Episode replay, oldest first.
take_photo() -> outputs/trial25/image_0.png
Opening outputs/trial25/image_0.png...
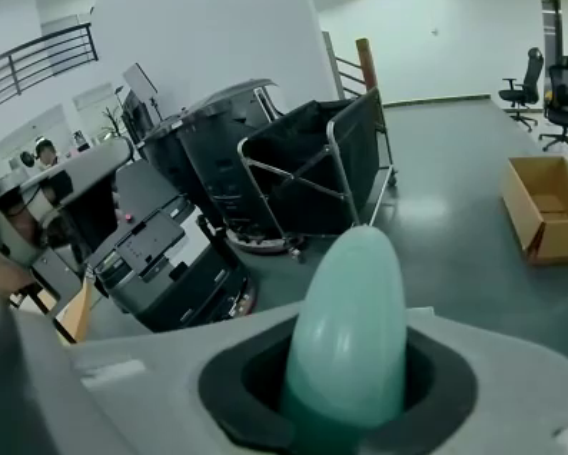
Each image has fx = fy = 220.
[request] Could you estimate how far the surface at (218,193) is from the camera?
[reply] 1.449 m
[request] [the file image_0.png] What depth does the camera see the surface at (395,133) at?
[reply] 2.315 m
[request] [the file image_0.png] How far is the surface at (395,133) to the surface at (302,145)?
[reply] 2.152 m
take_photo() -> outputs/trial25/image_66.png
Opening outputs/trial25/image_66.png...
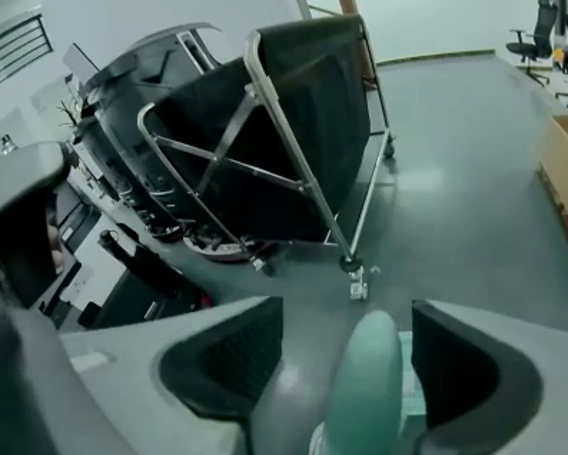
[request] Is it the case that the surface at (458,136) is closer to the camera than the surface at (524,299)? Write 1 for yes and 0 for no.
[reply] 0
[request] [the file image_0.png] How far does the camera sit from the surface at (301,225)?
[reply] 1.215 m
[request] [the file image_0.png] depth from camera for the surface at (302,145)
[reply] 0.841 m
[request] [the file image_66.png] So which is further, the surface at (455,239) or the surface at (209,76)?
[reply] The surface at (455,239)
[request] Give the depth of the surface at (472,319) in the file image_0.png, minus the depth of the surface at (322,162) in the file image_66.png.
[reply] 0.147 m
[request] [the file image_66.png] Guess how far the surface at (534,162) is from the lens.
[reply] 0.601 m
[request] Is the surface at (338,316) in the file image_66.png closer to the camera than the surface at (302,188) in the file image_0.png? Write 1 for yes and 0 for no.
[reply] 1
